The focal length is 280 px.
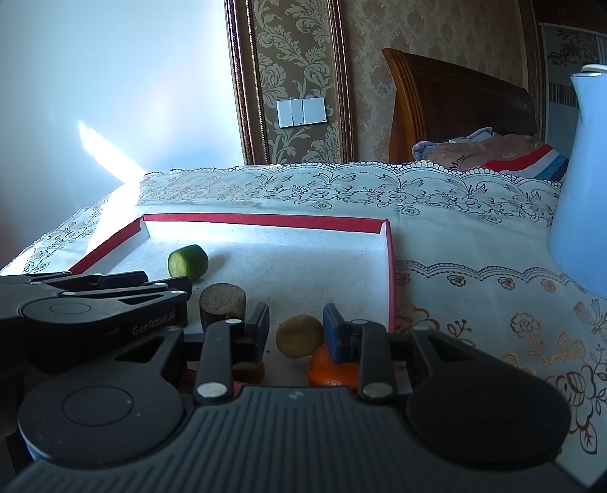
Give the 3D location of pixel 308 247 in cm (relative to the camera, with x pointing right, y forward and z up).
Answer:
(1.4, 29.4, -0.7)

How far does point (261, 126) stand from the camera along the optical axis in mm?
829

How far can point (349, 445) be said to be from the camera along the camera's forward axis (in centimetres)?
4.0

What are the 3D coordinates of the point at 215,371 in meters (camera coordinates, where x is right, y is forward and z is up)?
(-0.020, 0.064, -0.033)

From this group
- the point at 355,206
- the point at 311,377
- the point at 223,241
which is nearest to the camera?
the point at 311,377

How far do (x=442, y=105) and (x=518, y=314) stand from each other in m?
1.19

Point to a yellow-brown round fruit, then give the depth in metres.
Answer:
(300, 336), 0.134 metres

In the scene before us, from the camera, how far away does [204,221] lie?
0.32 meters

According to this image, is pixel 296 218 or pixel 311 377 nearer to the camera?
pixel 311 377

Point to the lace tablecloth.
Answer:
(474, 303)

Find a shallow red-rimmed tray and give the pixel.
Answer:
(266, 219)

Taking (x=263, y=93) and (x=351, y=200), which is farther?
(x=263, y=93)

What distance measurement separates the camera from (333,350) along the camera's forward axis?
10.0cm

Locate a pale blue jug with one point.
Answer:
(581, 189)

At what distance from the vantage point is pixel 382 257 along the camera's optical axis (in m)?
0.26

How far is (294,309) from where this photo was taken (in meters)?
0.22

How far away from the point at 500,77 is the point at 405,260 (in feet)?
6.86

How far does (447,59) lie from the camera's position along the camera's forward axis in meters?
1.10

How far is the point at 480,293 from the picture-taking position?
202 mm

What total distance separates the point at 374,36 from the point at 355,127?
1.380 ft

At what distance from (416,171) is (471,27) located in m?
1.56
